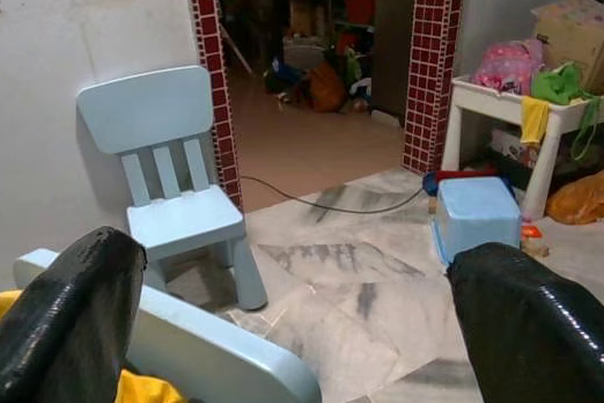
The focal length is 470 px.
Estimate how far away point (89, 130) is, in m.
1.156
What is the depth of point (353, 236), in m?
1.492
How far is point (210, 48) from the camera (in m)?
1.219
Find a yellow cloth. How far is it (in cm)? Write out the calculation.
Location: (533, 108)
Edges: (534, 145), (535, 99)
Span in the image = sqrt((535 - 534)^2 + (145 - 99)^2) = 46 px
Physical span ≈ 13.2 cm
Distance from the camera = focal length * physical span / span in the image = 470 * 13.2 / 46 = 134.9 cm
